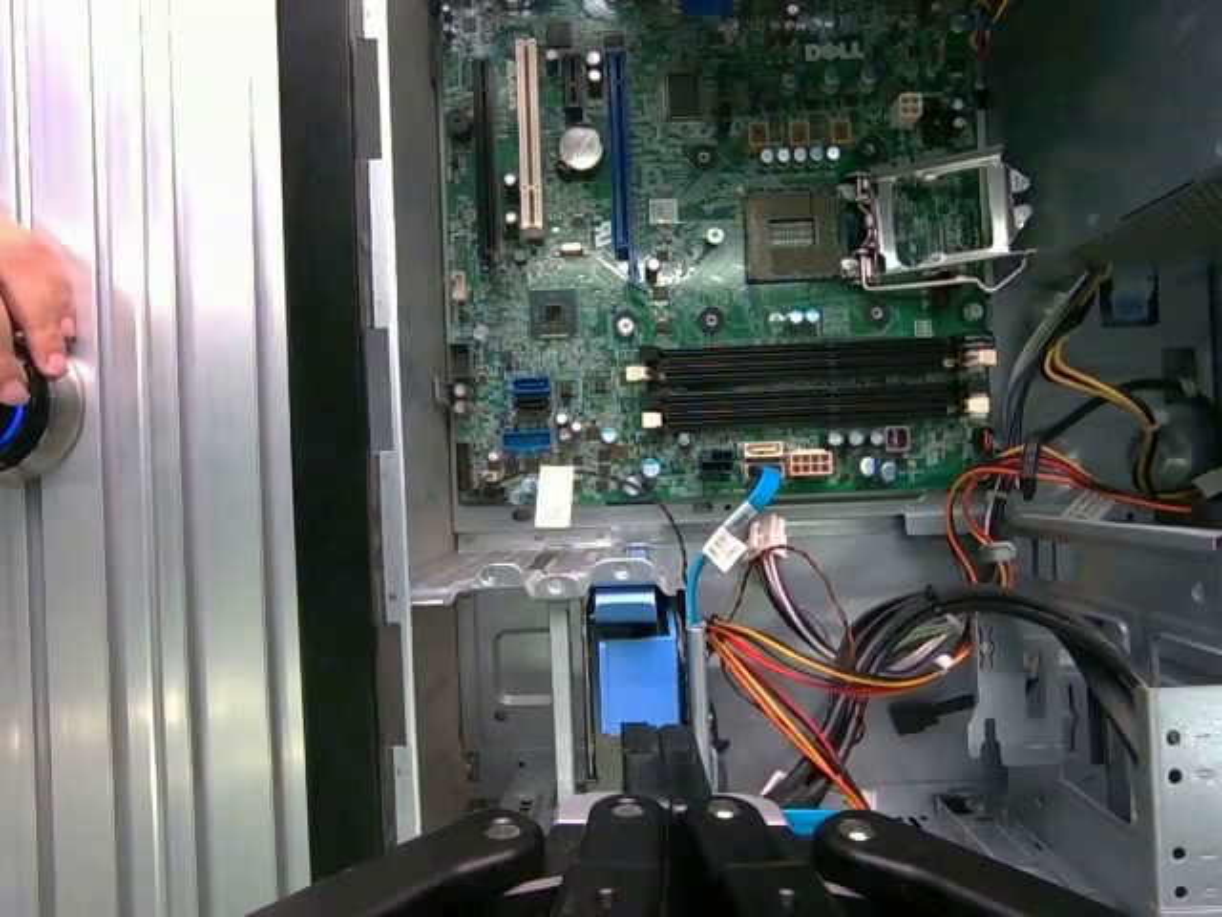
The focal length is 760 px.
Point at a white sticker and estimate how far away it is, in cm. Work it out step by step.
Location: (554, 501)
Edge pixels: (552, 527), (557, 466)
Span in pixels = √((557 − 552)² + (527 − 466)²) = 61 px
Physical span ≈ 2.4 cm
Depth = focal length × physical span / span in pixels = 760 × 2.4 / 61 = 29.9 cm
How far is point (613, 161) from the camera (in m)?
0.342
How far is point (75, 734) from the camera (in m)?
0.367
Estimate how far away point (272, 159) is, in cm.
36.8
